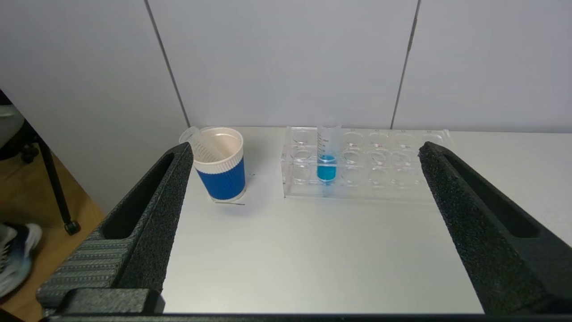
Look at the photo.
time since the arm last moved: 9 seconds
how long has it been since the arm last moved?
it has been 9 seconds since the arm last moved.
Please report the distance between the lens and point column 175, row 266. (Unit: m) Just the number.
0.382
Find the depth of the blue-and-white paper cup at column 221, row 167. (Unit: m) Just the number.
0.396
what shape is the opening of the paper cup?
the opening of the paper cup is round.
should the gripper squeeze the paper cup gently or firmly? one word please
gently
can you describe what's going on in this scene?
a dark gripper is reaching over a white tabletop with pale panels behind it. a paper cup stands on the left, and a clear rack holding a tube with something blue in it sits near the back. off to the left there's a brown floor with part of a shoe showing.
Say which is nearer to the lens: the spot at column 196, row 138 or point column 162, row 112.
spot at column 196, row 138
